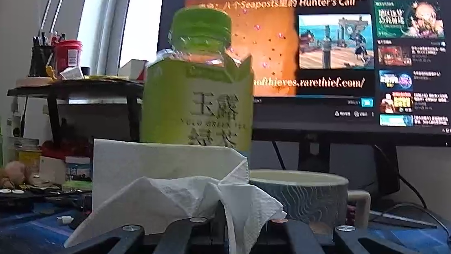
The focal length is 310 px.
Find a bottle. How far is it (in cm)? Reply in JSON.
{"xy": [197, 100], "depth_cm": 16.4}
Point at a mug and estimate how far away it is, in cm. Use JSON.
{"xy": [315, 199], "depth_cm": 17.7}
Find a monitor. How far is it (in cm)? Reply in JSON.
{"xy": [360, 48], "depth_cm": 46.2}
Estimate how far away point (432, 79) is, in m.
0.41
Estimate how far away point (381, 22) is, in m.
0.45
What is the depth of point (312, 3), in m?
0.49
